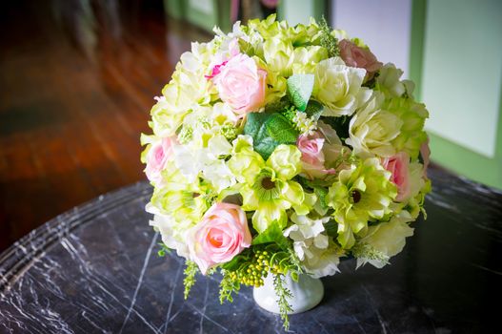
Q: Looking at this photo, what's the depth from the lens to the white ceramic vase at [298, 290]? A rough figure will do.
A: 1.13 metres
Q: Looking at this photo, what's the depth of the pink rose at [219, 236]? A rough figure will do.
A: 0.99 metres
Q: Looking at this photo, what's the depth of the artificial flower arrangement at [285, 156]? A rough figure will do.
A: 0.96 metres
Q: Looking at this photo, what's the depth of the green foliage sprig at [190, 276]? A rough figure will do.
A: 1.05 metres
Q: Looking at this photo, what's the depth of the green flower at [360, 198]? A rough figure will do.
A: 1.01 metres
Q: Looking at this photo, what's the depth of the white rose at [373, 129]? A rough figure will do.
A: 1.01 metres
